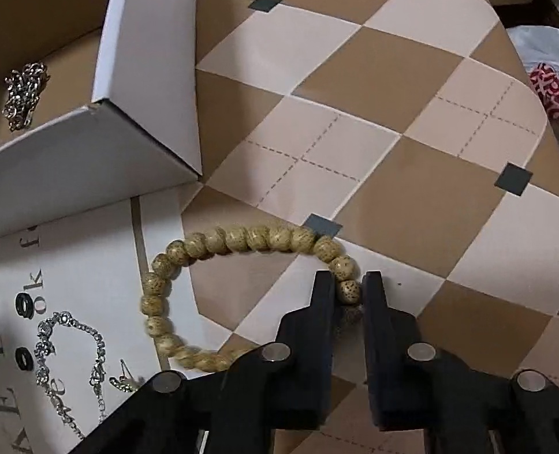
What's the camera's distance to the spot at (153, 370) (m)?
I'd estimate 0.139 m.
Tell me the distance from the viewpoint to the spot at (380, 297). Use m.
0.108 m or so.
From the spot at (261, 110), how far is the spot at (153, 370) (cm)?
Looks like 12.2 cm.
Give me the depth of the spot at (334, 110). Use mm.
It's 141 mm away.
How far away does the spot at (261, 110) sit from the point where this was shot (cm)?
I'd say 14.7 cm.
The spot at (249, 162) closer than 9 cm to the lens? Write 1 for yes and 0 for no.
0
